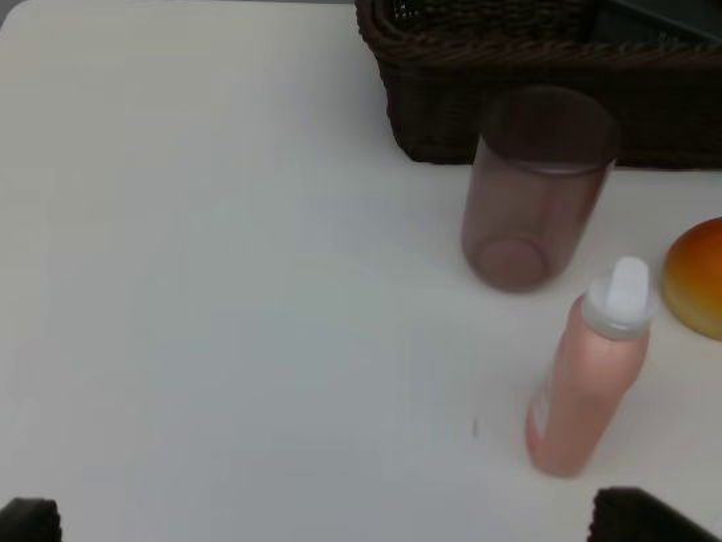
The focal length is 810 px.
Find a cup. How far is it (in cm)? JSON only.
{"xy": [533, 183], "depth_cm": 39.4}
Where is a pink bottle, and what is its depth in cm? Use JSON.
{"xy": [588, 376], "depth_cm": 33.6}
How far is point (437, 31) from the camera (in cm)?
59.5
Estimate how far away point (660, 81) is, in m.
0.454
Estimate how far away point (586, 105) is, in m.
0.410
